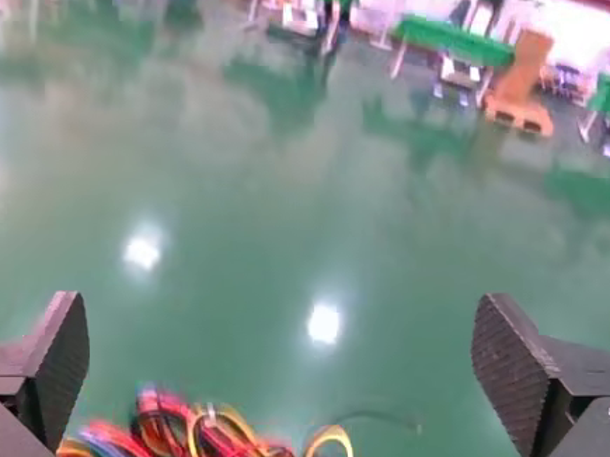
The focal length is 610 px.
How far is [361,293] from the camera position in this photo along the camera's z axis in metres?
2.113

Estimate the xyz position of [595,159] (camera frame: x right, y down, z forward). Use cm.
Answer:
(182.3, -43.0, 412.4)

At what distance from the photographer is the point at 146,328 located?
167.5cm

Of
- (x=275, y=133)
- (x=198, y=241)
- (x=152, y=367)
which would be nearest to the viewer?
(x=152, y=367)

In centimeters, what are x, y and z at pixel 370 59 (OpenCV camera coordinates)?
(47.5, -125.6, 476.0)

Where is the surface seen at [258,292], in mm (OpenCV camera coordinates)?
(-153, 207, 1961)

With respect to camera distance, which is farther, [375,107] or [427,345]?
[375,107]

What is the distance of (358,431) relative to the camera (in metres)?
1.576

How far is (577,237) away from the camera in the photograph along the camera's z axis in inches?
118.59

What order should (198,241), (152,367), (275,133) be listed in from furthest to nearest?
1. (275,133)
2. (198,241)
3. (152,367)

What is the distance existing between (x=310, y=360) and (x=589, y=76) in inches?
156.98

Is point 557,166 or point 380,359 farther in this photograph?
point 557,166

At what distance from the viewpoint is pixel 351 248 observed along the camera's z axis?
2.349m

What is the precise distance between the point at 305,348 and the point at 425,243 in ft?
3.068

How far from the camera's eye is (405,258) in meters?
2.395

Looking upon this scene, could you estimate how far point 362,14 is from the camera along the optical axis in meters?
4.607

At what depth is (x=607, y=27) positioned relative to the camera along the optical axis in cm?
474.0

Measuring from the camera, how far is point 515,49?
4044 mm

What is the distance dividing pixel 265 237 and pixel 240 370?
2.320 feet

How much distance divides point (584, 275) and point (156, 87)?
7.261 feet

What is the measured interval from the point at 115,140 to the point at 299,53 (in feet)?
6.897

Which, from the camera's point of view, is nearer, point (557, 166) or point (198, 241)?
point (198, 241)

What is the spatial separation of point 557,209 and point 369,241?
4.270 feet
